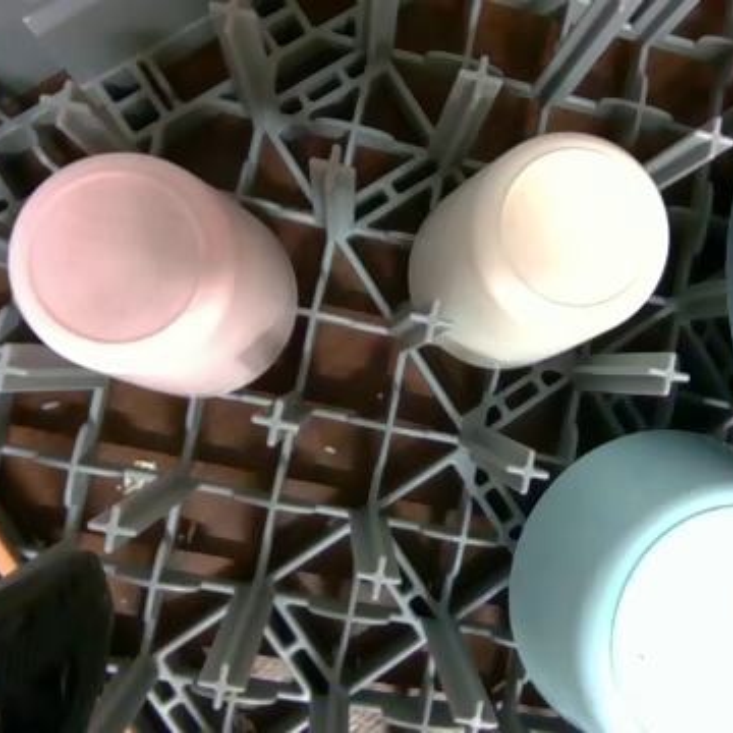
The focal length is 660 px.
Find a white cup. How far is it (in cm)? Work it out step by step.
Location: (540, 251)
Opposite edges: (489, 167), (588, 338)
Span in the image = √((588 − 489)² + (338 − 167)²) = 198 px
Real span ≈ 5.5 cm
Depth = focal length × real span ÷ span in the image = 660 × 5.5 ÷ 198 = 18.3 cm
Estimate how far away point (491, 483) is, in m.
0.27
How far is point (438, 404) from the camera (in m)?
0.28
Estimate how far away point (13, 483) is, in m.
0.27
